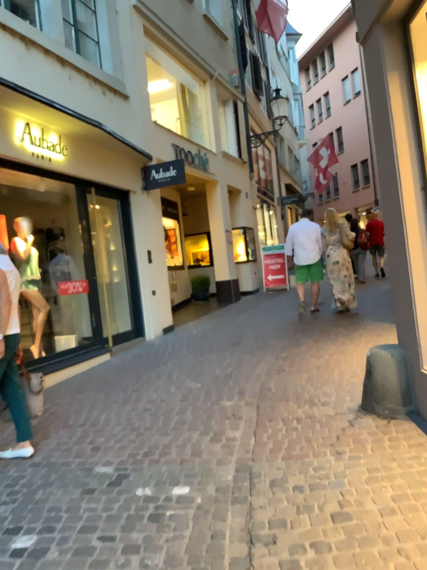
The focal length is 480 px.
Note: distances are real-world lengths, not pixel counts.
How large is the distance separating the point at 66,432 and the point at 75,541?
60.7 inches

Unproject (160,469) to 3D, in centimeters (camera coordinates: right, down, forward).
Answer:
(-32, 118, 295)

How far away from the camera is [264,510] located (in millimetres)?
2400

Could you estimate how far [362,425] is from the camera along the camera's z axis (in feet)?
10.7

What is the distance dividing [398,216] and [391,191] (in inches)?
6.8

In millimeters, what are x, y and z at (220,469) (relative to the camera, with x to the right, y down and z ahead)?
(46, 1152, 2887)

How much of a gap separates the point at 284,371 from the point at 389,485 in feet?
7.77

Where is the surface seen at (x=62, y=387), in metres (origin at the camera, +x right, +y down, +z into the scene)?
(-1.57, 1.13, 4.99)

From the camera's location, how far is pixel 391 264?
3391 millimetres

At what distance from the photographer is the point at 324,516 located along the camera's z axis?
2.27 metres

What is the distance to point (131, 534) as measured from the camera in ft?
7.52

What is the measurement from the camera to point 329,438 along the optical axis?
3121mm

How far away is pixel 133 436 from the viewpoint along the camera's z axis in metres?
3.52

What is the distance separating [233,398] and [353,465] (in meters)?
1.60

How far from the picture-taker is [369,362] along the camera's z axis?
3471 millimetres

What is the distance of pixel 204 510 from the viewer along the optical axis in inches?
96.9
